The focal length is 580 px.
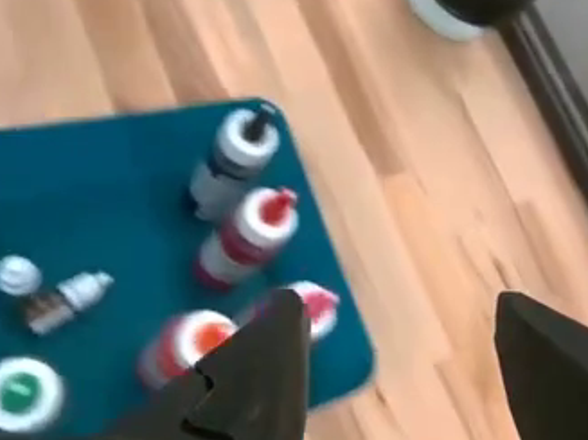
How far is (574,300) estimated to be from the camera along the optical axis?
498 millimetres

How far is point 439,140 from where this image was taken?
0.503 m

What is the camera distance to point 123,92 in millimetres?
407

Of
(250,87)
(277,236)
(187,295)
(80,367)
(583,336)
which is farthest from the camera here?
(250,87)

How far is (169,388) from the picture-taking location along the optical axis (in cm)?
7.2

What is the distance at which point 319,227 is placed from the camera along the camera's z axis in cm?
35.2

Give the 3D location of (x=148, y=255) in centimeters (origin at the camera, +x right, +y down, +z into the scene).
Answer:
(-9.0, 2.2, 37.3)

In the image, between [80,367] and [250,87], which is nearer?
[80,367]

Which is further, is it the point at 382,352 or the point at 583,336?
the point at 382,352

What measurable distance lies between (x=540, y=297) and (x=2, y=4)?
461 millimetres

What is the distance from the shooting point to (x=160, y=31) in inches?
17.13

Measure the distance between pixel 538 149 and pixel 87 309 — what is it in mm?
427

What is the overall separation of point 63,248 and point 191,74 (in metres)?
0.157

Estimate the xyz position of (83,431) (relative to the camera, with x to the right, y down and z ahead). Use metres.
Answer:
(-0.113, 0.115, 0.328)

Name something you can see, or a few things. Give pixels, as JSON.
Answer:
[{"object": "pink-topped bottle", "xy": [317, 313]}]

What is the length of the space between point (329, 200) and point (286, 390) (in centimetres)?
35.9

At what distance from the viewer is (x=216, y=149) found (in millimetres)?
326

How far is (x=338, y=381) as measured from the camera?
0.330m
